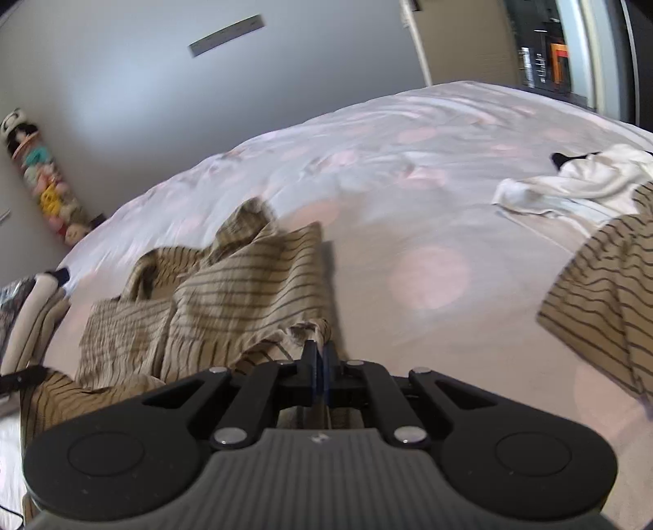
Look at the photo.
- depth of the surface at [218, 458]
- Roughly 4.8 cm
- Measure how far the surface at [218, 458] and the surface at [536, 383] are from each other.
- Roughly 18.3 cm
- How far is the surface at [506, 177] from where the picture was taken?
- Roughly 31.0 cm
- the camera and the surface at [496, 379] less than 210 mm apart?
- Yes
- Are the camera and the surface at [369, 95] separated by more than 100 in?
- No
